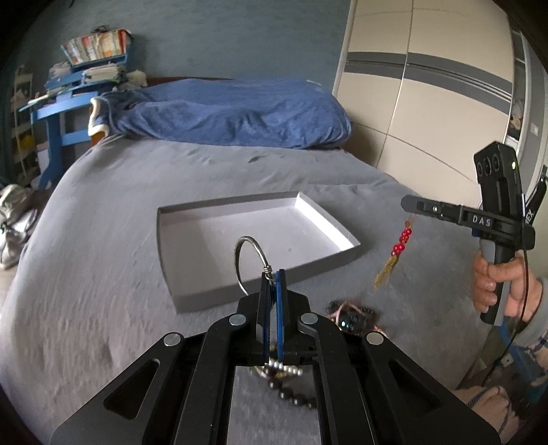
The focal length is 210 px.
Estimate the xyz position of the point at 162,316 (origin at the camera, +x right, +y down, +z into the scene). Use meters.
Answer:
(-0.127, 0.103, 0.201)

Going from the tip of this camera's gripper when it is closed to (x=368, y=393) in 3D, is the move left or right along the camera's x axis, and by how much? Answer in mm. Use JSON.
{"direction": "right", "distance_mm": 32}

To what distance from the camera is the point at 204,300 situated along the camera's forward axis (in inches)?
8.33

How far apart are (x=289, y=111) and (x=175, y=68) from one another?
1069mm

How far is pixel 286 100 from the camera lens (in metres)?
1.020

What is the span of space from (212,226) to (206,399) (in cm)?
33.0

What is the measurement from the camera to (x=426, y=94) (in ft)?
3.113

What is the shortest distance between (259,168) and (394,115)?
1.329 meters

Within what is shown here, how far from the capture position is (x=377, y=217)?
503 mm

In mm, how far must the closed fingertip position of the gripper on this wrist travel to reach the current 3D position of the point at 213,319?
129

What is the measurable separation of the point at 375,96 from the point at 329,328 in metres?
1.918

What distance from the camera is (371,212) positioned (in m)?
0.522

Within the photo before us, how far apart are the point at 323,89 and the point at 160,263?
1338 mm

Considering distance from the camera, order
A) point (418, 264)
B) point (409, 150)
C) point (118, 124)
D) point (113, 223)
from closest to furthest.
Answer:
point (113, 223) → point (418, 264) → point (118, 124) → point (409, 150)

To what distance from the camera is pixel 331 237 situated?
1.260 ft

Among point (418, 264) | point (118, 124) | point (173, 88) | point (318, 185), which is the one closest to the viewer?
point (418, 264)

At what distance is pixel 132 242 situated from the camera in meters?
0.283

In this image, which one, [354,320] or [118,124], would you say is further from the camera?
[118,124]

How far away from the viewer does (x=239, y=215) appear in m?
0.396

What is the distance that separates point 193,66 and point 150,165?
1.299m

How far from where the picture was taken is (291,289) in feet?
0.894

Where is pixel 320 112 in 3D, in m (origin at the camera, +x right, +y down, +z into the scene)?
(0.251, -0.608, 0.994)

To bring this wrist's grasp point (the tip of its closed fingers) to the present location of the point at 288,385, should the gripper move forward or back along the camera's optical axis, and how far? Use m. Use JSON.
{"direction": "forward", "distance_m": 0.033}

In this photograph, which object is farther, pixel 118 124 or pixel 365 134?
pixel 365 134

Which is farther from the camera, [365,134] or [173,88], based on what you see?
[365,134]

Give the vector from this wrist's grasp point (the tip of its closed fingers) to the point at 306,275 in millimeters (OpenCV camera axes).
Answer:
(46, 33, 153)

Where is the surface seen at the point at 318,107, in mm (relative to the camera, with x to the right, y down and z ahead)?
(243, -645, 998)
